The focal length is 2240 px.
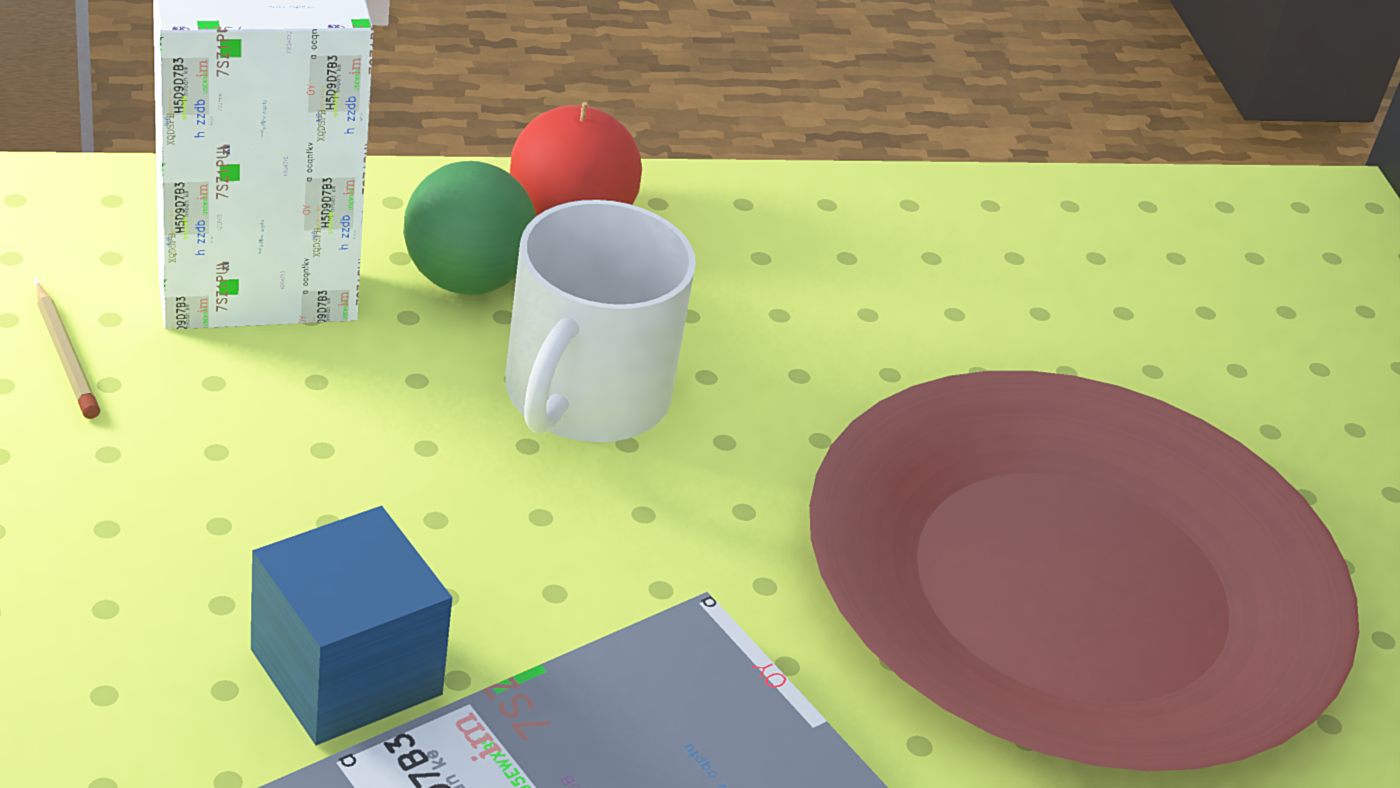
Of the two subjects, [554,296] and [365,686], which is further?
[554,296]

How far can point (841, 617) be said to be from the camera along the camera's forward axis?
0.998m

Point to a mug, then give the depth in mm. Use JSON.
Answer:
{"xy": [596, 344], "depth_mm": 1023}

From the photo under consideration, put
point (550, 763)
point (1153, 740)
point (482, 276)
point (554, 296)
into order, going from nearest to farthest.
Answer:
point (550, 763)
point (1153, 740)
point (554, 296)
point (482, 276)

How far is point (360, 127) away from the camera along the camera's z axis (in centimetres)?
102.8

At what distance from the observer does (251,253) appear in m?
1.061

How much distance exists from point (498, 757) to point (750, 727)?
10.5cm

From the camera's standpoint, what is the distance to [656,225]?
3.502 feet

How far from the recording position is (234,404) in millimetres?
1046

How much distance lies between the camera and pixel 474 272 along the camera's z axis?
1096 millimetres

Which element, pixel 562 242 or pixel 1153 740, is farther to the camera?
pixel 562 242

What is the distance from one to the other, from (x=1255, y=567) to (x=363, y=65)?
47.2 cm

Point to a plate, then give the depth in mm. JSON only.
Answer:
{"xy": [1084, 570], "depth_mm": 1038}

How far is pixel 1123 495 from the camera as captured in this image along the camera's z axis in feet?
3.548

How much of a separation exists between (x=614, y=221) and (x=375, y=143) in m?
1.686

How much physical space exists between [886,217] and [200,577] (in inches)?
17.87

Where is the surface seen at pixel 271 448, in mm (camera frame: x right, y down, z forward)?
(-196, 25, 1028)

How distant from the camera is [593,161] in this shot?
1139mm

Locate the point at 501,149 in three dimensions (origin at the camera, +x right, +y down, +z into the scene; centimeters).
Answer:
(-24.2, -29.8, 273.7)
